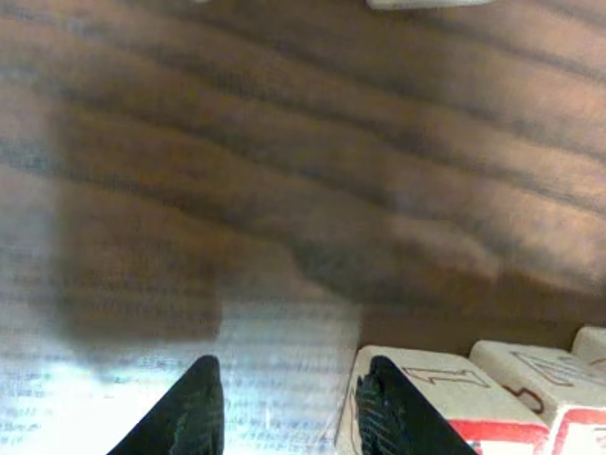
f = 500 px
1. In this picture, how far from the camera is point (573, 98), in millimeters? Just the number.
118
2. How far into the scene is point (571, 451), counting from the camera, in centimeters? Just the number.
10
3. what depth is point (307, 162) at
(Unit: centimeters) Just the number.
11
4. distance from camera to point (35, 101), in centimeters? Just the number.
9
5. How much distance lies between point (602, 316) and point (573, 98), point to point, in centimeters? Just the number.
6
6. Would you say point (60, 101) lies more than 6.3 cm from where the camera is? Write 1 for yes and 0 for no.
1
